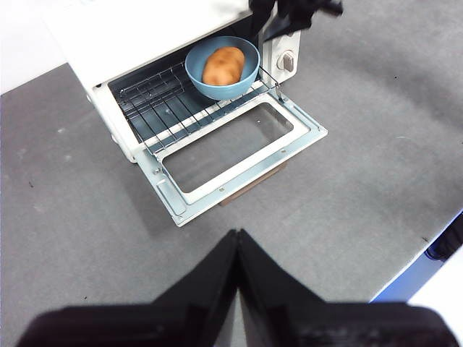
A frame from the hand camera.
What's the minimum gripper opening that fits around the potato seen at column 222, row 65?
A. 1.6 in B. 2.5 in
B
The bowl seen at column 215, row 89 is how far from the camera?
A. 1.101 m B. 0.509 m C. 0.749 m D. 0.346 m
B
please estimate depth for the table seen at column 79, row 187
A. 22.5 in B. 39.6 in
A
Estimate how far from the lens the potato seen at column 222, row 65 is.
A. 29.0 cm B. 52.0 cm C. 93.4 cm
B
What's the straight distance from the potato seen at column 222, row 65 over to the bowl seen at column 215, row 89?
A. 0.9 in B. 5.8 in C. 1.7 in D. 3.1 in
C
